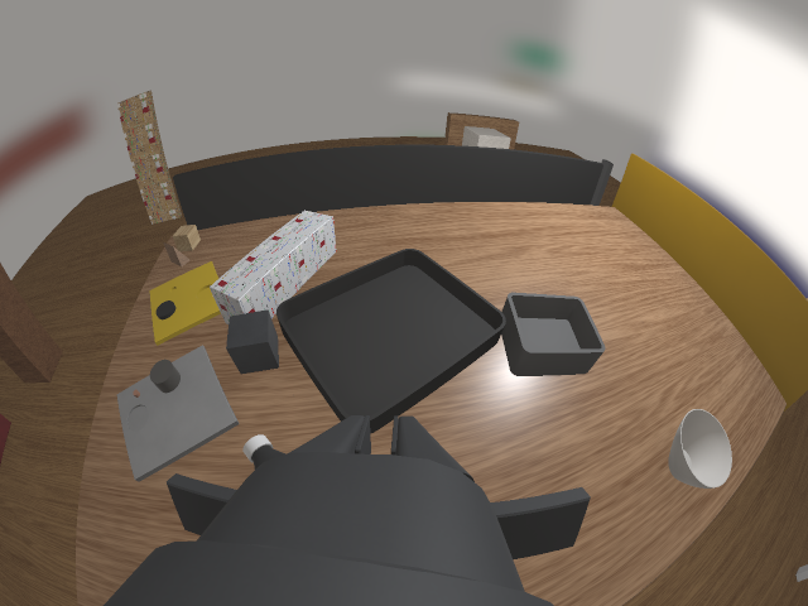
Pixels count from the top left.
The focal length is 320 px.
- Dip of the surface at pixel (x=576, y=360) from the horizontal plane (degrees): 90
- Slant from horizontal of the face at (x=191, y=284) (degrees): 0
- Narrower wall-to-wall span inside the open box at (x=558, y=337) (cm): 10
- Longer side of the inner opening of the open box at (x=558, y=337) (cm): 12
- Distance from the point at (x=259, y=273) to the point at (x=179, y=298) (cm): 20
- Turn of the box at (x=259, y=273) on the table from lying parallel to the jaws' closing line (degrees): 68
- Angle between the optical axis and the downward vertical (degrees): 46
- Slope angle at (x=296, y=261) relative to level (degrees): 90
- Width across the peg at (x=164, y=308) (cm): 4
